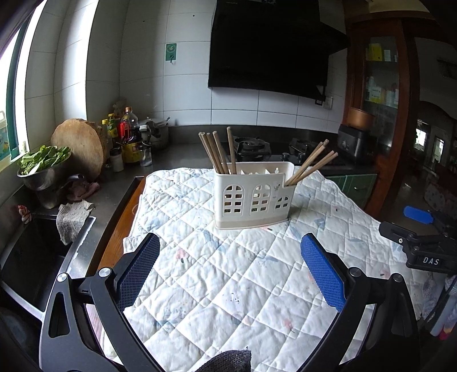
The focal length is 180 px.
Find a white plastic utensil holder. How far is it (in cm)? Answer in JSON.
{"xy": [254, 198], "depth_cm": 38.2}
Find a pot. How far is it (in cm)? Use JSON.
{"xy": [359, 119], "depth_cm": 91.8}
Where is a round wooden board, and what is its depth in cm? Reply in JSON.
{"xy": [84, 149], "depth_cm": 52.9}
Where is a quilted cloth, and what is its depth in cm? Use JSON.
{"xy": [218, 291], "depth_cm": 26.5}
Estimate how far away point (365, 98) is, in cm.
103.1
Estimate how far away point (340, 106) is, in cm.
124.0
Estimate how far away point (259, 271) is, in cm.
30.4
